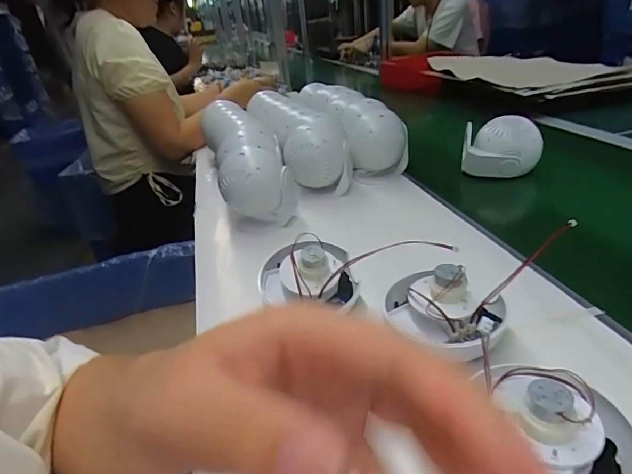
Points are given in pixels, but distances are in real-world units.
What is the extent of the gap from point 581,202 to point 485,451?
760 mm

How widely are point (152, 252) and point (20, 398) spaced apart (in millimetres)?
747

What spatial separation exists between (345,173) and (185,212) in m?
0.698

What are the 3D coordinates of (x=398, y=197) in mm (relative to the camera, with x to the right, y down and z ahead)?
(136, -66, 692)

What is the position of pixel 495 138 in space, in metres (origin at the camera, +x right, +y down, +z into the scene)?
(0.300, -0.164, 0.698)

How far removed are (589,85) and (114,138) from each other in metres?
1.144

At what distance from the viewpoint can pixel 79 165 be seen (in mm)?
1663

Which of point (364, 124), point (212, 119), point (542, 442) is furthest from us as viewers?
point (212, 119)

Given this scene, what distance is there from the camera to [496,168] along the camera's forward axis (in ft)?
2.315

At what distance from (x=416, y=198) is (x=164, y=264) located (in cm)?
60.3

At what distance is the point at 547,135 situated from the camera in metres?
0.779

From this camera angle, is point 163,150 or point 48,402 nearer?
point 48,402

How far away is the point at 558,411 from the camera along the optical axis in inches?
9.44

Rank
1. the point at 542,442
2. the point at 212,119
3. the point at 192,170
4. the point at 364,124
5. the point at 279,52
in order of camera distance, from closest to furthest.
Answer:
the point at 542,442 → the point at 364,124 → the point at 212,119 → the point at 192,170 → the point at 279,52

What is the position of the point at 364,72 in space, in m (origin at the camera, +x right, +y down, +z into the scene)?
(0.262, -0.883, 2.244)

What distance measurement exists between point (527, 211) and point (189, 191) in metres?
0.869

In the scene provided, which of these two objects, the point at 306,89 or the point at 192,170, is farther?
the point at 192,170

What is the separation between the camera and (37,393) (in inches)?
9.84

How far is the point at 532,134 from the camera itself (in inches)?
26.85

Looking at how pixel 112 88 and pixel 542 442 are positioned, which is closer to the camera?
pixel 542 442

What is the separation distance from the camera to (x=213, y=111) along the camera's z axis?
0.964 metres

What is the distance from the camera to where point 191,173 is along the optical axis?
119.2cm

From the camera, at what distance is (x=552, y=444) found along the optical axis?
243 millimetres
